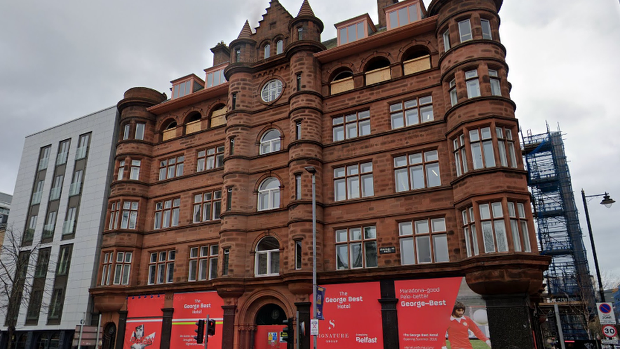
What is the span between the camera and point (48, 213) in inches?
1553

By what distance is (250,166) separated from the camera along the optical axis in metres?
29.6

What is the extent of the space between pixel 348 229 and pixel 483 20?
43.1 feet

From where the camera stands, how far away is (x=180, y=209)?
106 ft

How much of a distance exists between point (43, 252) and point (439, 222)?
32165 millimetres

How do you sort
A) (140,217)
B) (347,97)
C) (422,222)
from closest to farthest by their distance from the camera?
(422,222)
(347,97)
(140,217)

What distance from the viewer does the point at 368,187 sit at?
25.8 meters

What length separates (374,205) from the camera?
24891mm

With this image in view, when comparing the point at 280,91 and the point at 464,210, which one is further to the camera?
the point at 280,91

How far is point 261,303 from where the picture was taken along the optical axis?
26484mm

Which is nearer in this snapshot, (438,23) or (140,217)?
(438,23)

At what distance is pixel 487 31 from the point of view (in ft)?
79.2

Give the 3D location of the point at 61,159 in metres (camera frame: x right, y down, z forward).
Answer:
(-21.84, -1.34, 40.78)

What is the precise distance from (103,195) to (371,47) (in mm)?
22938

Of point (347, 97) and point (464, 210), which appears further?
point (347, 97)

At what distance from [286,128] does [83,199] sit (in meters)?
18.8

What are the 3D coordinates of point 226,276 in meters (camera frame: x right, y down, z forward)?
(-4.83, 5.92, 26.86)

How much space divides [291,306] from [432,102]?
13.4m

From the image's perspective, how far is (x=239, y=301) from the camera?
88.2 ft

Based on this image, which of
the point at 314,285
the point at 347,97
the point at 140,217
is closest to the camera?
the point at 314,285

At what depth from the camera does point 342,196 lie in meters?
26.3

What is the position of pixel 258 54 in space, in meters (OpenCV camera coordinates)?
(-3.72, -8.62, 33.34)

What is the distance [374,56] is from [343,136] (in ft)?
17.2
